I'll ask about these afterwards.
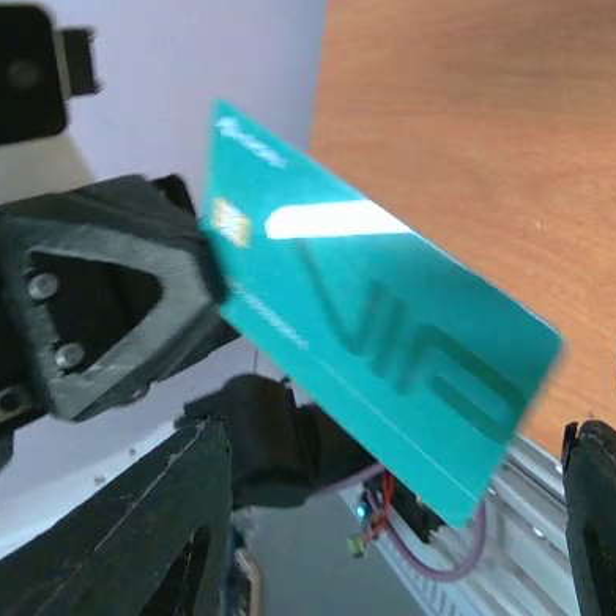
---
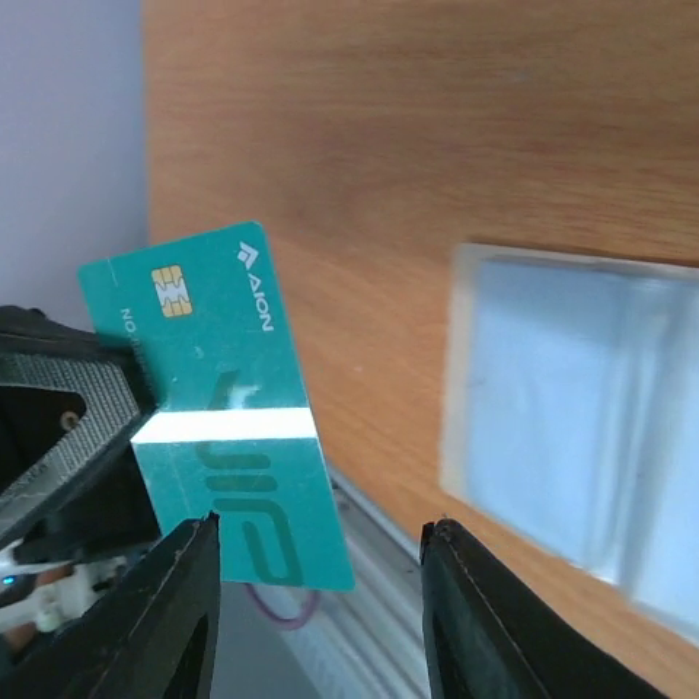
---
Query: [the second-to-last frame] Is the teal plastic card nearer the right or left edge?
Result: Right.
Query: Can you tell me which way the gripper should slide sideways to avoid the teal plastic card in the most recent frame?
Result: Right.
